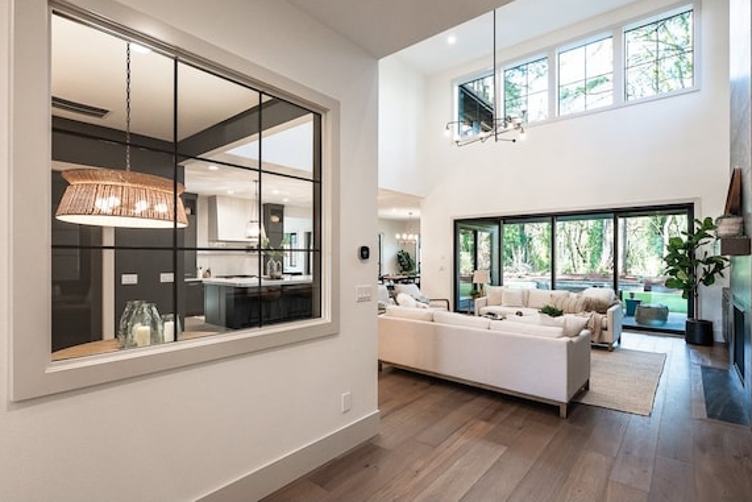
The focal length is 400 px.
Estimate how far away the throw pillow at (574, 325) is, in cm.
400.4
